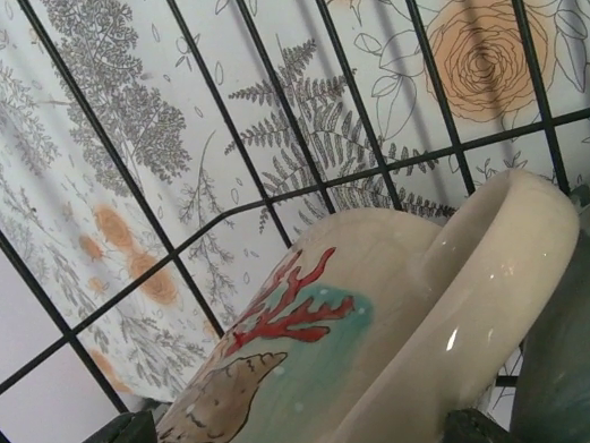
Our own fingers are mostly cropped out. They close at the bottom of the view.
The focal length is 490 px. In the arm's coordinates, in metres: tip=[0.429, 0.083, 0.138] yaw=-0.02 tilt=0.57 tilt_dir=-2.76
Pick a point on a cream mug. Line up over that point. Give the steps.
Cream mug: at (376, 334)
Spot straight below the gripper: (415, 258)
Offset right in the picture ≈ 0.000 m
Offset up in the picture ≈ -0.006 m
Picture right, in the arm's axes = (cos(yaw), sin(yaw)) = (cos(-0.02), sin(-0.02)) = (1.000, -0.020)
Picture up, in the arm's axes = (-sin(yaw), cos(yaw)) = (0.020, 1.000)
Move = offset right × picture right + offset up × picture up = 0.000 × (1.000, -0.020) + (-0.006) × (0.020, 1.000) = (0.000, -0.006) m
New position = tip + move = (0.429, 0.083) + (0.000, -0.006) = (0.429, 0.077) m
Distance to move = √(0.000² + (-0.006)²) = 0.006 m
Already lined up (within 0.02 m)? 0.006 < 0.02, so yes
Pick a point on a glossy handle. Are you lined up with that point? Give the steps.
Glossy handle: at (502, 246)
Spot straight below the gripper: (415, 258)
Offset right in the picture ≈ 0.022 m
Offset up in the picture ≈ 0.027 m
Picture right, in the arm's axes = (cos(yaw), sin(yaw)) = (cos(-0.02), sin(-0.02)) = (1.000, -0.020)
Picture up, in the arm's axes = (-sin(yaw), cos(yaw)) = (0.020, 1.000)
Move = offset right × picture right + offset up × picture up = 0.022 × (1.000, -0.020) + 0.027 × (0.020, 1.000) = (0.023, 0.027) m
New position = tip + move = (0.429, 0.083) + (0.023, 0.027) = (0.452, 0.110) m
Distance to move = √(0.023² + 0.027²) = 0.035 m
Lined up (within 0.02 m)? 0.035 ≥ 0.02, so no
